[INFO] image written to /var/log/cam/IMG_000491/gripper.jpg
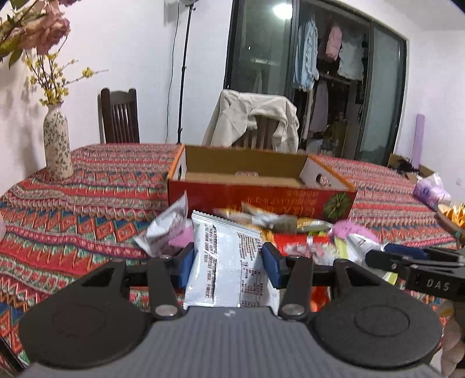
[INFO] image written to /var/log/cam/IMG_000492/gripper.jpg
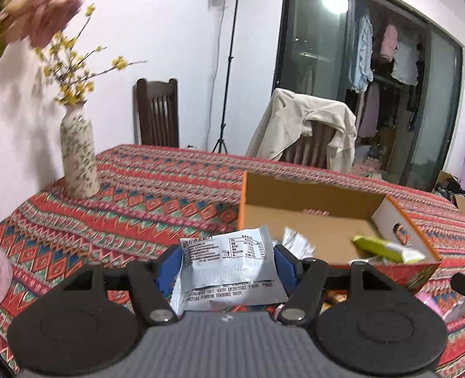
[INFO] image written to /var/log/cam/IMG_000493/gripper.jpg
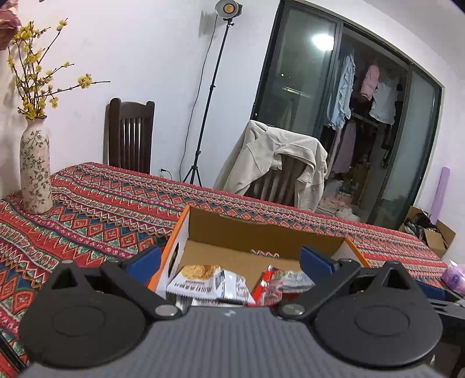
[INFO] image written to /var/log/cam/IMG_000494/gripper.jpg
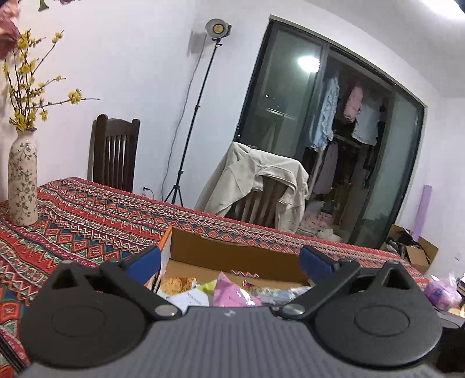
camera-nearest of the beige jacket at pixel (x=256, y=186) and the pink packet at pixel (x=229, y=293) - The pink packet
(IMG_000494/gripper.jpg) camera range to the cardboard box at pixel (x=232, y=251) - 0.40 m
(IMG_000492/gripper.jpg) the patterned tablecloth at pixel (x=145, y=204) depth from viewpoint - 0.40 m
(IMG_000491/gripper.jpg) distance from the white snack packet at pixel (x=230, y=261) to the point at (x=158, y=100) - 1.70 m
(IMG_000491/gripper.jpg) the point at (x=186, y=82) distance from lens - 1.73 m
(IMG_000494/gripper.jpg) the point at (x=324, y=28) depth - 1.62 m
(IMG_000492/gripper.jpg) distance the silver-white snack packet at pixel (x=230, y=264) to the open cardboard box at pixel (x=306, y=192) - 0.33 m
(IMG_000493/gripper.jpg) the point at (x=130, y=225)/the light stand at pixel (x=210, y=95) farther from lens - The light stand at pixel (x=210, y=95)
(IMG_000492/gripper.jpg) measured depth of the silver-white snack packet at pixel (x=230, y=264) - 0.14 m
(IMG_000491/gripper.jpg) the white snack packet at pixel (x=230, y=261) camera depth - 0.13 m
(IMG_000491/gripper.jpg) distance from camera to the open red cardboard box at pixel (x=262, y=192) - 0.32 m
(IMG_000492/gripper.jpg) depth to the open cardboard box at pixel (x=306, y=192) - 0.43 m
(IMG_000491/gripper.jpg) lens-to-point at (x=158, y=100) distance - 1.54 m
